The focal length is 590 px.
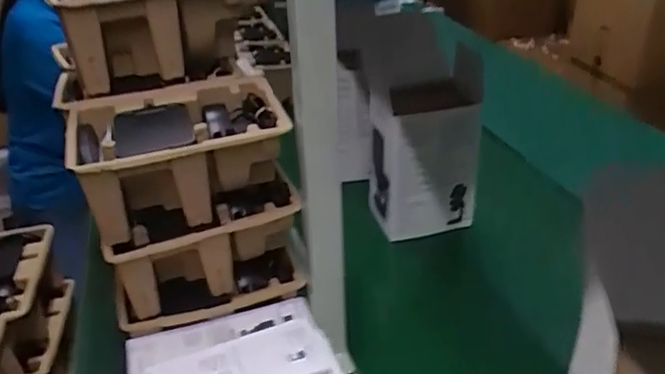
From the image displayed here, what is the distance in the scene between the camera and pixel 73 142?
61.0cm

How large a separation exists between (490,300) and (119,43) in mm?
728

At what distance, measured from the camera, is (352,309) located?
3.528 feet

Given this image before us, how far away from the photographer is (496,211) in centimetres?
98.8

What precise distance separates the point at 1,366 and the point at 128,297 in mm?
308

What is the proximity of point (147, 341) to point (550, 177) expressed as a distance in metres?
0.705

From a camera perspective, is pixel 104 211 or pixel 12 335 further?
pixel 12 335

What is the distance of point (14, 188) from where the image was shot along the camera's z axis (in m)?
1.431

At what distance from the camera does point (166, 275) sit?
0.709 meters

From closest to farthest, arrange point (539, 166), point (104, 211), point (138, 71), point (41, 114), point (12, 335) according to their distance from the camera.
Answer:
1. point (104, 211)
2. point (138, 71)
3. point (12, 335)
4. point (539, 166)
5. point (41, 114)

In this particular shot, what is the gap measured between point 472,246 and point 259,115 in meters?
0.514

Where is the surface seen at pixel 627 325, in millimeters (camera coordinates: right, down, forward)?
(243, 114, 485)

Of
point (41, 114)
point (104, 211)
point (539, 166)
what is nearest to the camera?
point (104, 211)

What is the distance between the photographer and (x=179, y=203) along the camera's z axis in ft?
2.161

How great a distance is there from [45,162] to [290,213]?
89.3 cm

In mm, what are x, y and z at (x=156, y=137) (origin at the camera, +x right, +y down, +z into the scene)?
(-201, -57, 675)

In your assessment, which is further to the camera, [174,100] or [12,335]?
[12,335]

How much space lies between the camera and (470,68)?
981 mm

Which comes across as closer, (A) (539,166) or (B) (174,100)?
(B) (174,100)

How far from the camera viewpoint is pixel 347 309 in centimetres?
108.7

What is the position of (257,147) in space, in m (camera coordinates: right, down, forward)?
(-0.081, -0.043, 0.639)

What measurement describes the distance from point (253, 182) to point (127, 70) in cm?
23.5

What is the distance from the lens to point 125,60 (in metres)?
0.761
